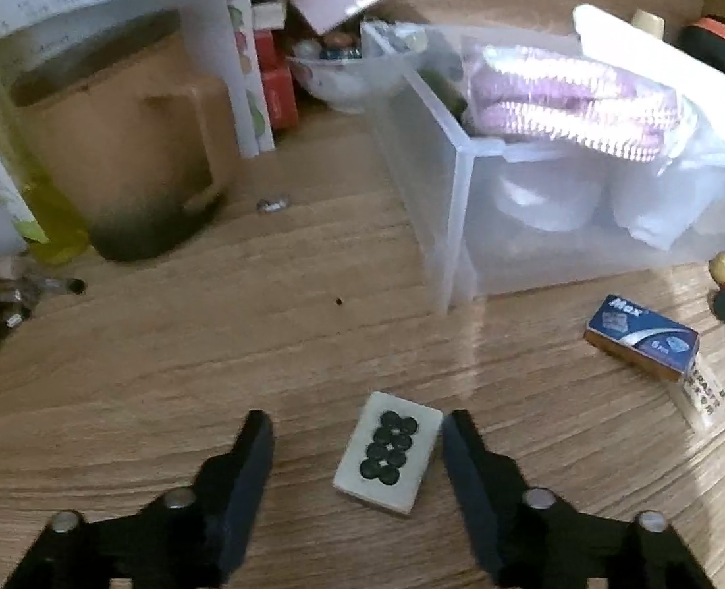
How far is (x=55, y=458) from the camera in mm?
122

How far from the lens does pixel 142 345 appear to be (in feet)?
0.517

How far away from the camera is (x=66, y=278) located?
0.186 m

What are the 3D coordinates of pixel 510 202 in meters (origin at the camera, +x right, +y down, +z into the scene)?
(0.046, -0.029, 0.119)

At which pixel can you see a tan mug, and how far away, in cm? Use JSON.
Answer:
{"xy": [141, 149], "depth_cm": 14.5}

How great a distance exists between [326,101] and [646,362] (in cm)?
25.4

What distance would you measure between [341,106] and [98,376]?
233 mm

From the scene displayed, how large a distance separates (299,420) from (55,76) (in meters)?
0.169

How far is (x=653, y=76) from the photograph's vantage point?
12.9 cm

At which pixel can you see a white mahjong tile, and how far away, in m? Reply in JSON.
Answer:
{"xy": [388, 462], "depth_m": 0.109}

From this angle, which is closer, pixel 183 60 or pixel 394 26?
pixel 183 60

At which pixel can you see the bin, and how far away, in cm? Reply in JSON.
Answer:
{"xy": [450, 209], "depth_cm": 11.7}

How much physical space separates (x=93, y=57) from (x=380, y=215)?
0.511ft

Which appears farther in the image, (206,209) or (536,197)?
(206,209)

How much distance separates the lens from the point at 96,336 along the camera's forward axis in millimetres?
162

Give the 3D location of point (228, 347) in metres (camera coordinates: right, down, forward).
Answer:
(-0.054, 0.021, 0.155)

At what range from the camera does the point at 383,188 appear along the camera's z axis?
21.6 centimetres

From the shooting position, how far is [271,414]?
0.136 m

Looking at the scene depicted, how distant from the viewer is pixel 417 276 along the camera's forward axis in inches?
6.87
